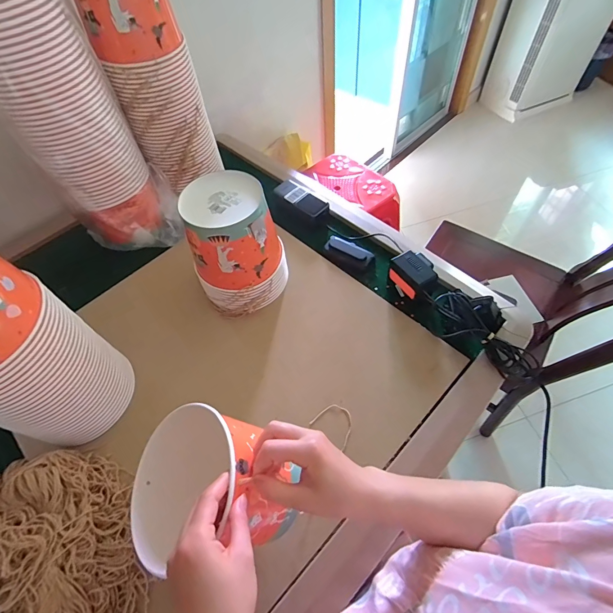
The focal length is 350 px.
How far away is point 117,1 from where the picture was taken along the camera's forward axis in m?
0.527

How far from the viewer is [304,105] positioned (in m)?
1.307

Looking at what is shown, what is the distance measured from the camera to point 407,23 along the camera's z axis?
5.418 ft

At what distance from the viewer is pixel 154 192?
2.491 ft

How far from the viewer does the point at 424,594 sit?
33.6cm

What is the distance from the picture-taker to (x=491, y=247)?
112.6cm

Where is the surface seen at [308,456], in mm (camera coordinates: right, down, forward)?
(1, 140, 329)

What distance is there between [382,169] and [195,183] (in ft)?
6.106

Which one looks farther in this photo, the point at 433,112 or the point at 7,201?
the point at 433,112

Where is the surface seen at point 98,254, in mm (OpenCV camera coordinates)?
(-462, -117, 783)

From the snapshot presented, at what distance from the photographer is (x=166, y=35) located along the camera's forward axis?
59.7 cm

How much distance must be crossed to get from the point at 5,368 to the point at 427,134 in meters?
2.660

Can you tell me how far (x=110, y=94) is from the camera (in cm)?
59.8

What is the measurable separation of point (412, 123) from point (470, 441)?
6.005ft

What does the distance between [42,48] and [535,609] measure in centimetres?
79.2

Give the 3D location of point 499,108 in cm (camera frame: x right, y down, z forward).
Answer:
(126.0, -129.3, 229.4)

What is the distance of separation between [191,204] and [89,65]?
0.868 feet

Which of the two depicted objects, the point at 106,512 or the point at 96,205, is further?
the point at 96,205

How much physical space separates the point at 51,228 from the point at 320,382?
64.2 centimetres

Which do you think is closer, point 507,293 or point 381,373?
point 381,373

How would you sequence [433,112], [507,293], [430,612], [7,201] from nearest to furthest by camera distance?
1. [430,612]
2. [7,201]
3. [507,293]
4. [433,112]

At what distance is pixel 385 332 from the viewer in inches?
24.63

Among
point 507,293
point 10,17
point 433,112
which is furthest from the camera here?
point 433,112
